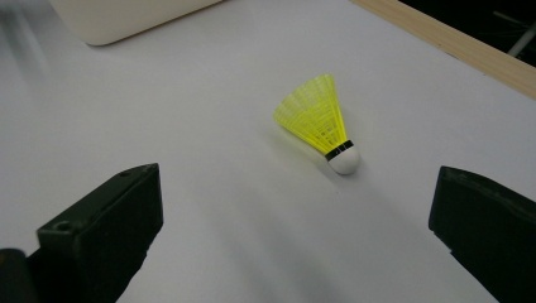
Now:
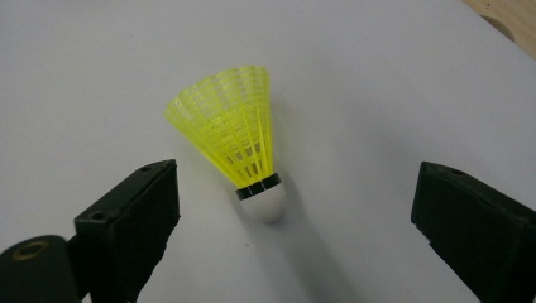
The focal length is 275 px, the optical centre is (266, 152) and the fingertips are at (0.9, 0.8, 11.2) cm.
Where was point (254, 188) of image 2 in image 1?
[337, 149]
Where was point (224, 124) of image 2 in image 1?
[311, 114]
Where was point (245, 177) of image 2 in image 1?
[329, 145]
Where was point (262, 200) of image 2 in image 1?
[342, 157]
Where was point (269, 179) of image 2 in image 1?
[345, 143]
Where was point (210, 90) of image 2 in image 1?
[300, 94]
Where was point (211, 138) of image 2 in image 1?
[305, 124]
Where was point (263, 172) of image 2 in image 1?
[340, 140]
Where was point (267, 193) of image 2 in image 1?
[345, 152]
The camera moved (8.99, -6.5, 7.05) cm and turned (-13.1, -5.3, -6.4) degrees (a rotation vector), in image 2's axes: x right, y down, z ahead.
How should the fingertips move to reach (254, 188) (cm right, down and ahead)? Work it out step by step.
Same point in image 1: (337, 149)
Lens distortion: small
With the camera's turn undone = (337, 149) rotated by (13.1, 5.3, 6.4) degrees = (371, 94)
Disparity in x = 371 − 254 = 117 px
Pixels from centre = 371 − 266 = 105 px
Depth = (focal length × move right − pixels from centre × move ahead) / disparity = (275 × 8.99 − 105 × 7.05) / 117 = (2472.25 − 740.25) / 117 = 1732 / 117 = 14.8 cm
Right of the camera = (x − centre x) × depth / focal length = (254 − 266) × 14.8 / 275 = -0.6 cm
Down from the camera = (y − centre y) × depth / focal length = (188 − 152) × 14.8 / 275 = 1.9 cm
From the fingertips = (right, down, depth) − fingertips = (-0.6, 1.9, 14.8) − (0.9, 0.8, 11.2) = (-1.5, 1.1, 3.6) cm
Between the fingers? no
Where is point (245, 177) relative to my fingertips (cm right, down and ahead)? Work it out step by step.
Same point in image 1: (329, 145)
Lens distortion: small
With the camera's turn undone = (329, 145) rotated by (13.1, 5.3, 6.4) degrees = (363, 89)
Disparity in x = 363 − 245 = 118 px
Pixels from centre = 363 − 266 = 97 px
Depth = (focal length × move right − pixels from centre × move ahead) / disparity = (275 × 8.99 − 97 × 7.05) / 118 = (2472.25 − 683.85) / 118 = 1788.4 / 118 = 15.2 cm
Right of the camera = (x − centre x) × depth / focal length = (245 − 266) × 15.2 / 275 = -1.2 cm
Down from the camera = (y − centre y) × depth / focal length = (177 − 152) × 15.2 / 275 = 1.4 cm
From the fingertips = (right, down, depth) − fingertips = (-1.2, 1.4, 15.2) − (0.9, 0.8, 11.2) = (-2.1, 0.6, 4.0) cm
Between the fingers? no
